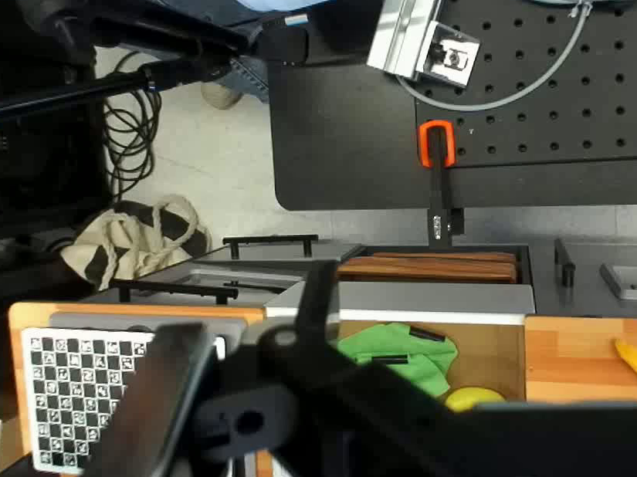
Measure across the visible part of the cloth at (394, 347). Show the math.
True span ≈ 13.4 cm
Opposite edges: (359, 332), (448, 370)
Span in pixels = √((448 - 359)² + (370 - 332)²) = 97 px
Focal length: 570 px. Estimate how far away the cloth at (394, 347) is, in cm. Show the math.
Distance from the camera = focal length · true span / span in pixels = 570 · 13.4 / 97 = 78.7 cm
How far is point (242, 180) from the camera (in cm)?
137.7
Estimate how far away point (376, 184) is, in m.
0.522
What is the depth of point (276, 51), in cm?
53.0
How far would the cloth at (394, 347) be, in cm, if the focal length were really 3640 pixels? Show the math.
Distance from the camera = focal length · true span / span in pixels = 3640 · 13.4 / 97 = 502.8 cm
